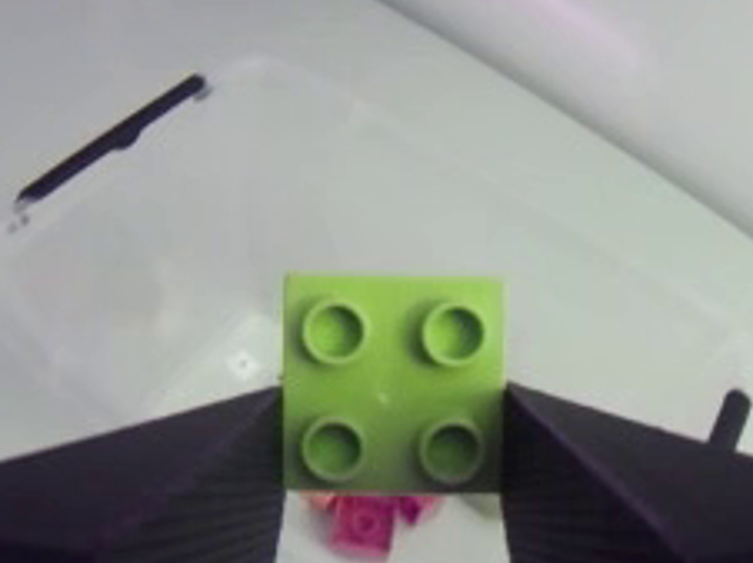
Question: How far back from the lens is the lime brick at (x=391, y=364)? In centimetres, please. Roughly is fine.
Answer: about 10cm

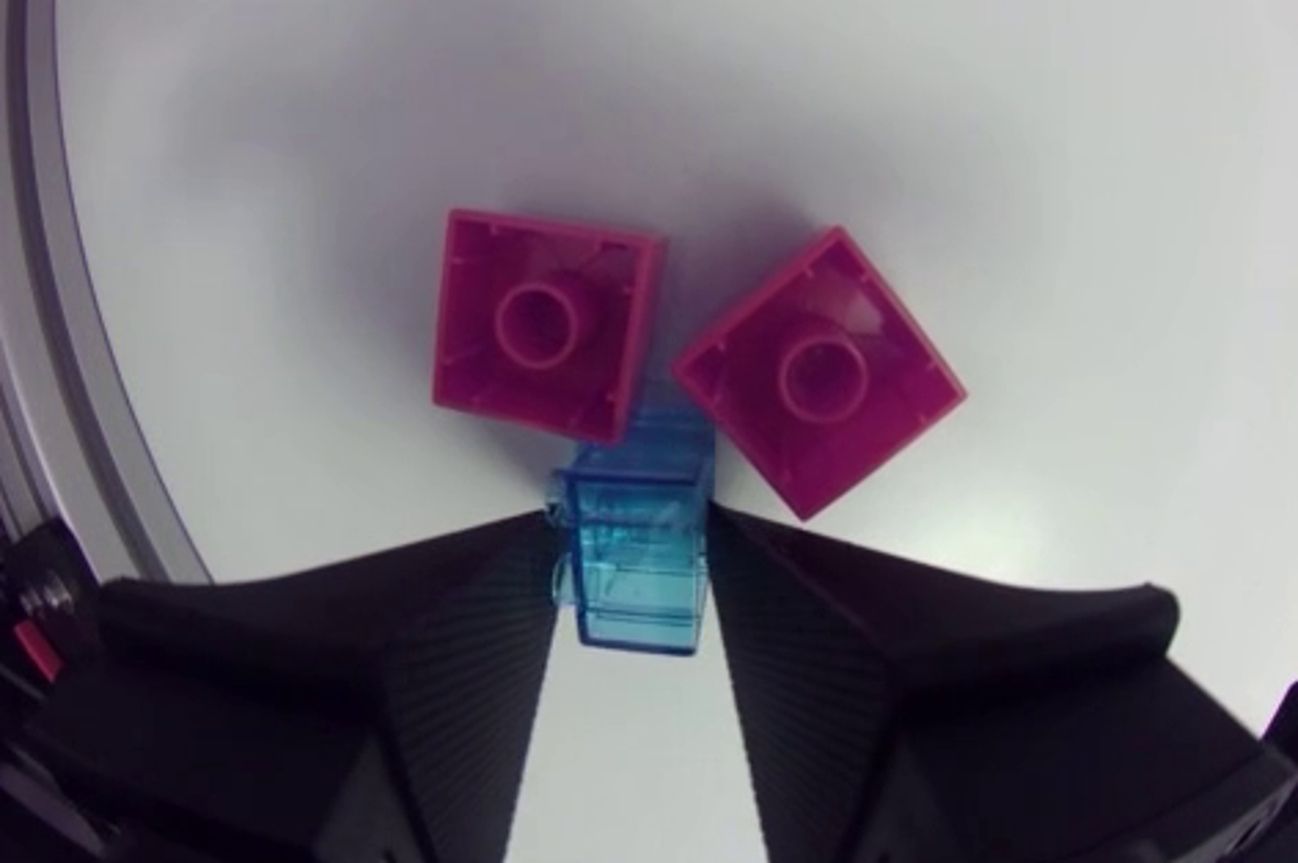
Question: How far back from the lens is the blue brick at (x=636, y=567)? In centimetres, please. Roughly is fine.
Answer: about 9cm

